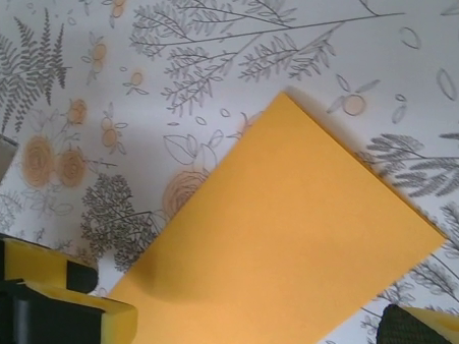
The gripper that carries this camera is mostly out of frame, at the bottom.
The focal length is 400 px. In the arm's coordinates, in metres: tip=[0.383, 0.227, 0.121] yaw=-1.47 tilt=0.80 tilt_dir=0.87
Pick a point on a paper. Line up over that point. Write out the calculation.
Paper: at (292, 248)
Where the gripper would land: (324, 273)
Error right in the picture ~ -0.014 m
Error up in the picture ~ 0.011 m
Picture right, in the arm's axes = (cos(yaw), sin(yaw)) = (cos(-1.47), sin(-1.47)) = (0.101, -0.995)
Picture up, in the arm's axes = (-sin(yaw), cos(yaw)) = (0.995, 0.101)
Move = error right * picture right + error up * picture up = -0.014 * (0.101, -0.995) + 0.011 * (0.995, 0.101) = (0.010, 0.015) m
Goal = tip + move = (0.383, 0.227) + (0.010, 0.015) = (0.393, 0.242) m
Length of the move = sqrt(0.010**2 + 0.015**2) = 0.018 m
Lined up before moving (within 0.02 m)? 0.018 < 0.02, so yes
